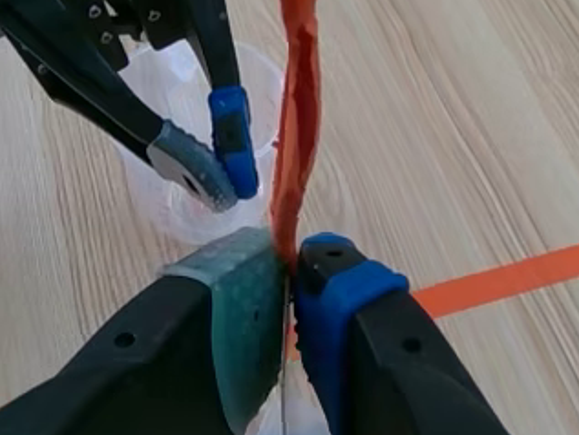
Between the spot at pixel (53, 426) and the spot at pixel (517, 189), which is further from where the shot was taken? the spot at pixel (517, 189)
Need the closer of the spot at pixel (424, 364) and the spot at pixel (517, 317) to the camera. the spot at pixel (424, 364)
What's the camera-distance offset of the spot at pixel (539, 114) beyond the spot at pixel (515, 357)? 3.6 inches
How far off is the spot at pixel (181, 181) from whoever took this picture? 8.8 inches
